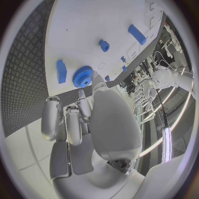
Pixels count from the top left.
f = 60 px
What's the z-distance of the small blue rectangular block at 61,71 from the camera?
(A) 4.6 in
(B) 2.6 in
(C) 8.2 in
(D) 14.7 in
(B)
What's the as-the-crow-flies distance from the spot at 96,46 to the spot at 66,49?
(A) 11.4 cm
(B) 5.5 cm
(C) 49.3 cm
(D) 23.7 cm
(B)
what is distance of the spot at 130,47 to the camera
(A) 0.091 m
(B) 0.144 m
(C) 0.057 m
(B)
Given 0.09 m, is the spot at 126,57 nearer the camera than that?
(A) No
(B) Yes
(A)
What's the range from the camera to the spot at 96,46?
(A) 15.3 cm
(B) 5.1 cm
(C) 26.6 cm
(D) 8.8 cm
(D)
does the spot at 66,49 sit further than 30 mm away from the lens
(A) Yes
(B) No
(A)
